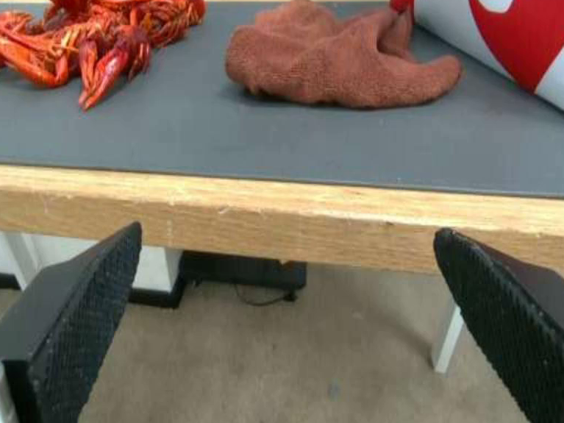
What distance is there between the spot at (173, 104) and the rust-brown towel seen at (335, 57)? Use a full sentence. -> In the real scene, the spot at (173, 104) and the rust-brown towel seen at (335, 57) are separated by 0.123 metres, point to point.
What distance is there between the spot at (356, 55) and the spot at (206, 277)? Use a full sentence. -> In the real scene, the spot at (356, 55) and the spot at (206, 277) are separated by 0.977 metres, point to point.
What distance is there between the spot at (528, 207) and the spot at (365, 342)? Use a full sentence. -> In the real scene, the spot at (528, 207) and the spot at (365, 342) are separated by 0.977 metres, point to point.
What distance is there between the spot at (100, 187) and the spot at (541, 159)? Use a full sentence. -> In the real scene, the spot at (100, 187) and the spot at (541, 159) are separated by 0.243 metres, point to point.
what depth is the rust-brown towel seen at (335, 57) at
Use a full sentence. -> The range from the camera to the rust-brown towel seen at (335, 57) is 0.269 metres.
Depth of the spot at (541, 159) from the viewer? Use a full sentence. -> The camera sees the spot at (541, 159) at a depth of 0.210 metres.
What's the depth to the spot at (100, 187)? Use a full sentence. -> Measured from the camera, the spot at (100, 187) is 0.187 metres away.
